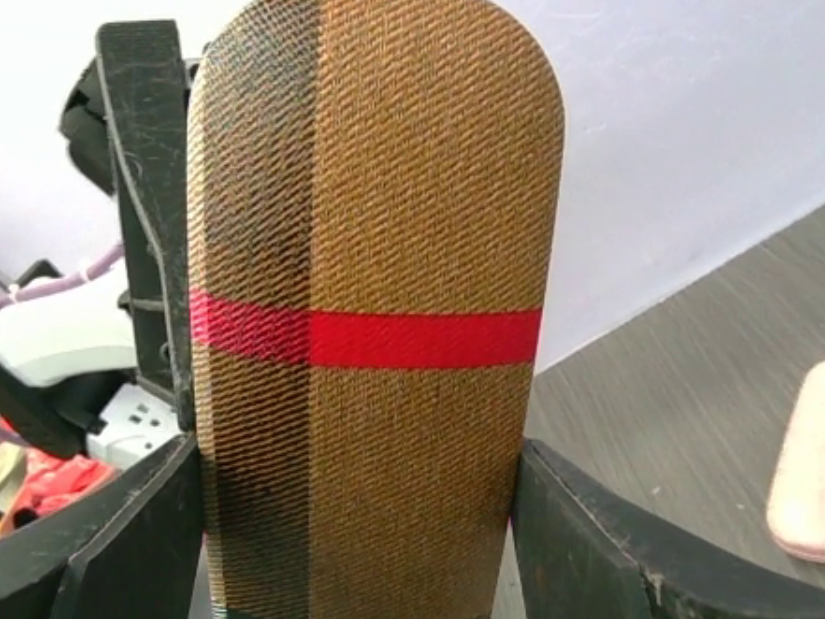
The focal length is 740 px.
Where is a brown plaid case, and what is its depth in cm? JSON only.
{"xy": [376, 118], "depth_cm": 10.8}
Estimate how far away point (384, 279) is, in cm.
11.6
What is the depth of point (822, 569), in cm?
45.2
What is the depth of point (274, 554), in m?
0.14
